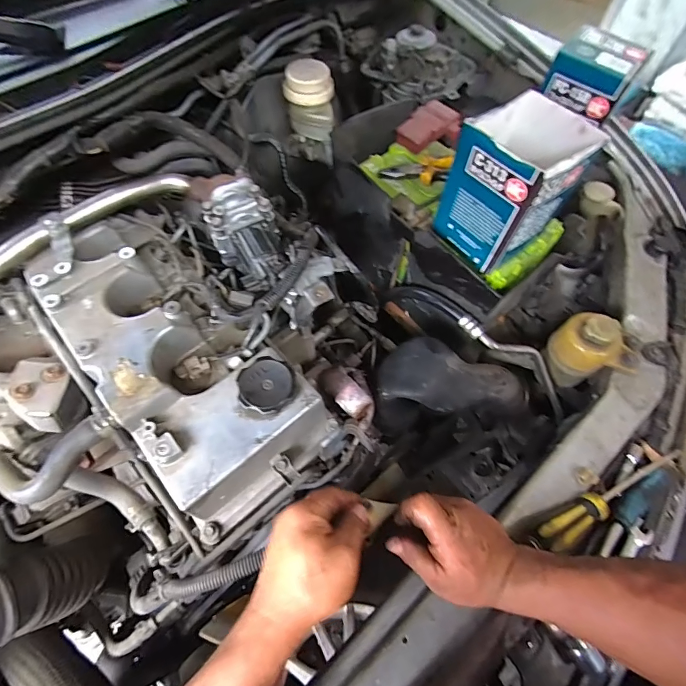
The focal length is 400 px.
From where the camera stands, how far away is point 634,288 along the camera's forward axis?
572 millimetres

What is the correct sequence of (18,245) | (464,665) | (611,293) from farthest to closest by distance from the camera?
(611,293)
(18,245)
(464,665)

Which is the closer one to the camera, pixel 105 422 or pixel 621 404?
pixel 105 422

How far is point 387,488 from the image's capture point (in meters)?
0.725

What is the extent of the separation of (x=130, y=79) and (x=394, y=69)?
42.4cm

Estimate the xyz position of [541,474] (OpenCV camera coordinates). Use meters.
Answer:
(0.227, 0.150, 0.459)

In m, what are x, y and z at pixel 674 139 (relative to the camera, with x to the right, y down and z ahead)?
(1.685, -1.035, 2.043)

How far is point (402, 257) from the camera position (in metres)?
0.658

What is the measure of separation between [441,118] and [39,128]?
553 millimetres

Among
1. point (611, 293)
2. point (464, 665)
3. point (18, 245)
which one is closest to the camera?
point (464, 665)

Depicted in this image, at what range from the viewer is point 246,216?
55.5cm

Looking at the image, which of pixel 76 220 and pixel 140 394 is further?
pixel 76 220

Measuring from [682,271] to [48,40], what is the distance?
966mm

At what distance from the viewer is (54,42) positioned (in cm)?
51.3

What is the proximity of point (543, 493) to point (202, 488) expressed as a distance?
1.213ft

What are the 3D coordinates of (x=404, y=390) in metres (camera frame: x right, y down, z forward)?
(0.083, 0.064, 0.539)

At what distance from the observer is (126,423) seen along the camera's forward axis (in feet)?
1.359

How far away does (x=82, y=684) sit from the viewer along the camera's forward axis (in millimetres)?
445

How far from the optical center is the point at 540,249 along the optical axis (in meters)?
0.576

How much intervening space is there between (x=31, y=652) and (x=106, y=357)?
1.109ft

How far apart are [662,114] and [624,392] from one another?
2387 millimetres

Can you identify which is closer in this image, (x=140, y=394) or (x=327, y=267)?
(x=140, y=394)

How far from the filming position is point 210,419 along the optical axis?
1.441ft
